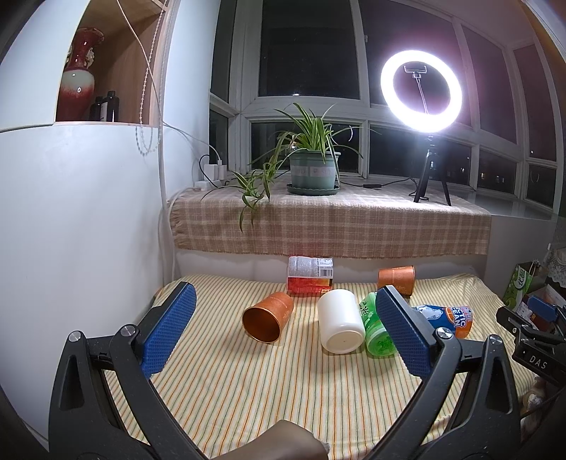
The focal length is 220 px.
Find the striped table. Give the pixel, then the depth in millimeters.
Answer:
(248, 389), 236 millimeters

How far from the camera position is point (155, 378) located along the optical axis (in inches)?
8.81

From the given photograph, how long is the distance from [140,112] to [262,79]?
0.927 m

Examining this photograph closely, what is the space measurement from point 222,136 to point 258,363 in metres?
1.069

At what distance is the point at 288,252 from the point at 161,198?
1.166ft

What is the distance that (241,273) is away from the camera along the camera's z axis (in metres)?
0.548

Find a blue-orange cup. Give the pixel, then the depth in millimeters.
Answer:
(446, 316), 272 millimeters

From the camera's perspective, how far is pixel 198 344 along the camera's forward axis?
1.020ft

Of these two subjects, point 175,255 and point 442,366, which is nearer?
point 442,366

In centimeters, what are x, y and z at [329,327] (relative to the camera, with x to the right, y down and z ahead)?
(6.7, 15.2, 29.3)

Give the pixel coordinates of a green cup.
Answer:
(376, 326)

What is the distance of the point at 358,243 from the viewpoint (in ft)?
1.616

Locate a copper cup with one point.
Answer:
[268,316]

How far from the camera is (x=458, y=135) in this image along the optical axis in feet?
3.309

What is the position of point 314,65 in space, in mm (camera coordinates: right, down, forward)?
(175, -916, 1008)

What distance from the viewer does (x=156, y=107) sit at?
42.0cm

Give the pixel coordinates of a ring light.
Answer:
(422, 88)

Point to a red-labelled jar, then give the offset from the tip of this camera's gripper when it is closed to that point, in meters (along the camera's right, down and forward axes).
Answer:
[310,275], offset (0.055, 0.069, 0.304)

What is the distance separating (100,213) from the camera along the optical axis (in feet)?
0.976

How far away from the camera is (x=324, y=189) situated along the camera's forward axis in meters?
0.567

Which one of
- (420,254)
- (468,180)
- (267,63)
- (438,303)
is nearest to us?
(438,303)

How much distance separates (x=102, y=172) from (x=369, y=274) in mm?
638

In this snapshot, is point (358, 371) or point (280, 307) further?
point (280, 307)
